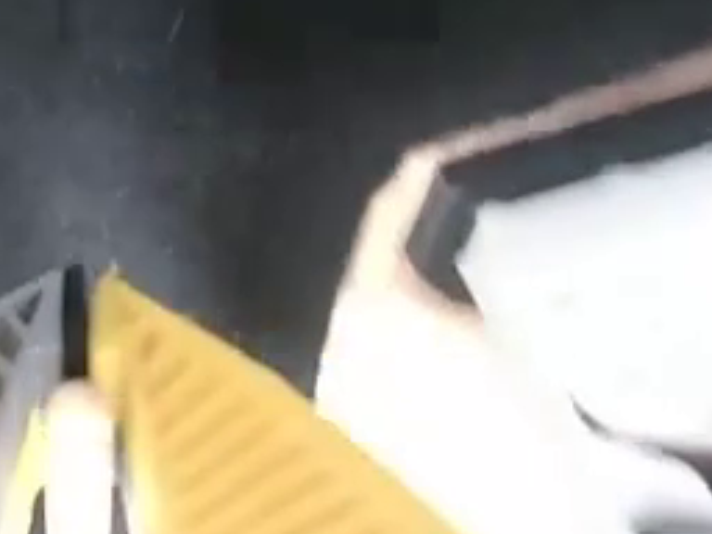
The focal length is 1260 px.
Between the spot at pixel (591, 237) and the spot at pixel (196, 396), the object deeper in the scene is the spot at pixel (591, 237).
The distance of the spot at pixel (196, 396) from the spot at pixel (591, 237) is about 60 mm.
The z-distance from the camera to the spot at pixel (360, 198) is 159 mm.
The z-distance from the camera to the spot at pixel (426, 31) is 147 mm.
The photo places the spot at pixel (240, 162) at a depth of 152 mm.
